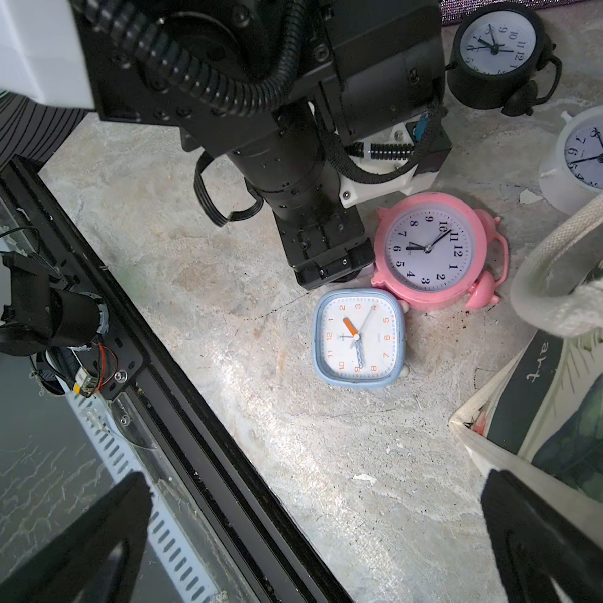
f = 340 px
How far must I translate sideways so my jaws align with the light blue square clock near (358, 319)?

Estimate: 4.6 cm right.

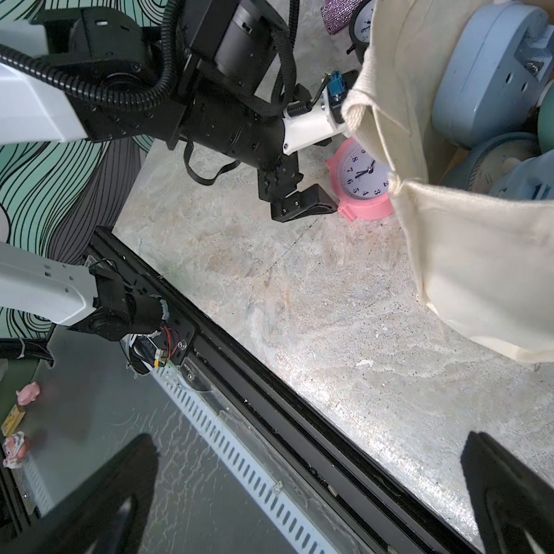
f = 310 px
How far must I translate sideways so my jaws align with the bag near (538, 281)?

Estimate: 10.9 cm right.

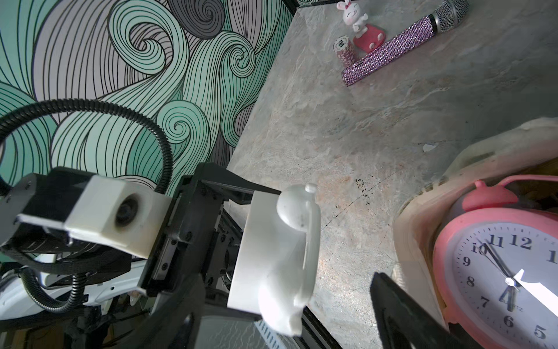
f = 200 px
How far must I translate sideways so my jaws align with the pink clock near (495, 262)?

Estimate: 17.1 cm right.

